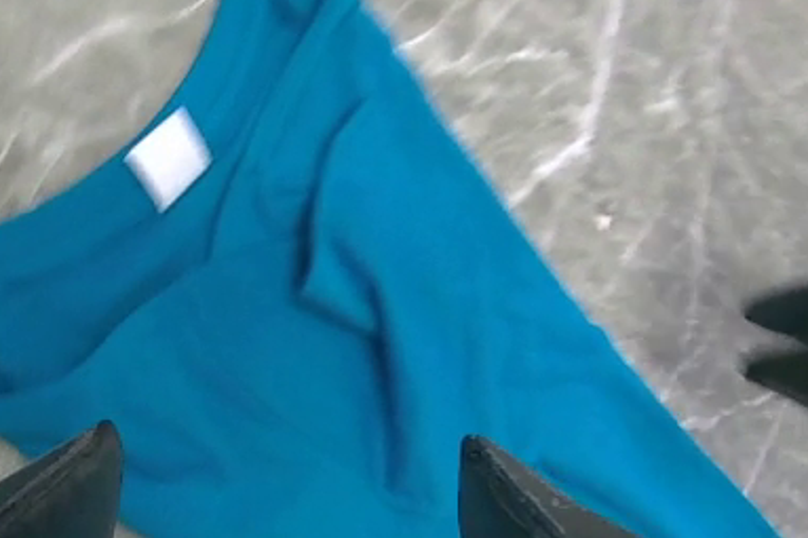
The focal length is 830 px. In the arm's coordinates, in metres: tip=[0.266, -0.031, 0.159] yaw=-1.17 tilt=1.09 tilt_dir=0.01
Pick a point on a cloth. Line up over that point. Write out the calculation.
Cloth: at (292, 338)
Spot straight below the gripper: (37, 433)
Gap right in the image ~ 0.090 m
Gap up in the image ~ 0.036 m
Image right, in the arm's axes = (cos(yaw), sin(yaw)) = (cos(-1.17), sin(-1.17)) = (0.390, -0.921)
Image up, in the arm's axes = (-sin(yaw), cos(yaw)) = (0.921, 0.390)
Move = gap right * image right + gap up * image up = 0.090 * (0.390, -0.921) + 0.036 * (0.921, 0.390) = (0.068, -0.069) m
New position = tip + move = (0.266, -0.031) + (0.068, -0.069) = (0.334, -0.100) m
Distance to move = sqrt(0.068**2 + (-0.069)**2) = 0.097 m
Already lined up (within 0.02 m)? 0.097 >= 0.02, so no
